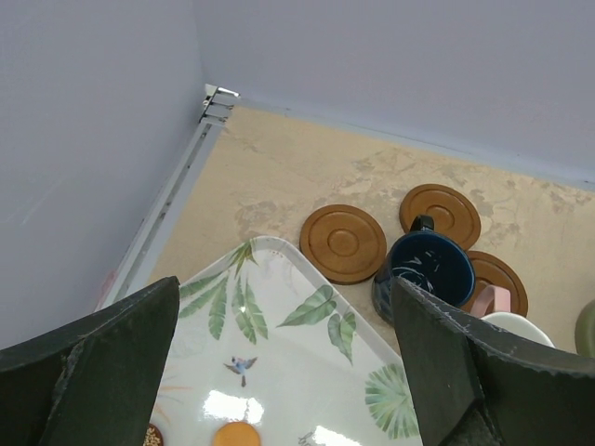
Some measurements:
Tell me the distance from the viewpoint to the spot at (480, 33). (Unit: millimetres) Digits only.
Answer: 440
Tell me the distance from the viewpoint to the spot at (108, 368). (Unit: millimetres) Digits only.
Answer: 93
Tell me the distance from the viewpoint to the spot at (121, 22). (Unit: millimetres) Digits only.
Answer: 363
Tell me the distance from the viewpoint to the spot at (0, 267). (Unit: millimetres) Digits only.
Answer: 288
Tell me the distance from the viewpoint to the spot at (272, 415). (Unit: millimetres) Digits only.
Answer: 351
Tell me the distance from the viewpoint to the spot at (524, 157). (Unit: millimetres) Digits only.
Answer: 569
